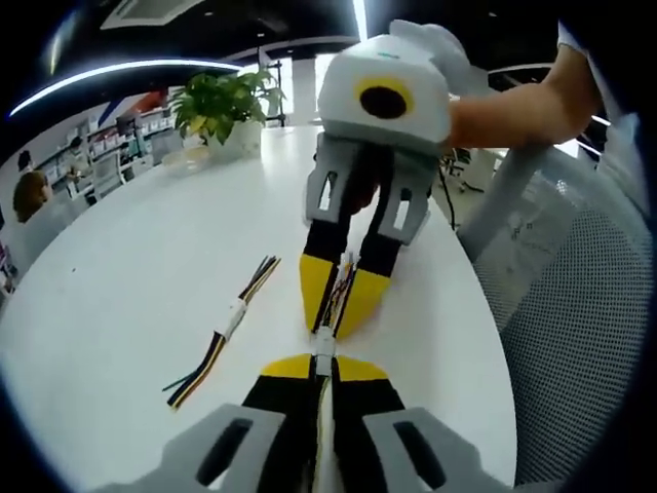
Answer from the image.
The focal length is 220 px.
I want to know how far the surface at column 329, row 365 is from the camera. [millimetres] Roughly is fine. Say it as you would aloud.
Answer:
one hundred twenty millimetres
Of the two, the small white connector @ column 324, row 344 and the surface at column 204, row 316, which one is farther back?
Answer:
the surface at column 204, row 316
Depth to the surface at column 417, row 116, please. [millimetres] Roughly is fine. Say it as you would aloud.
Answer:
eighty-seven millimetres
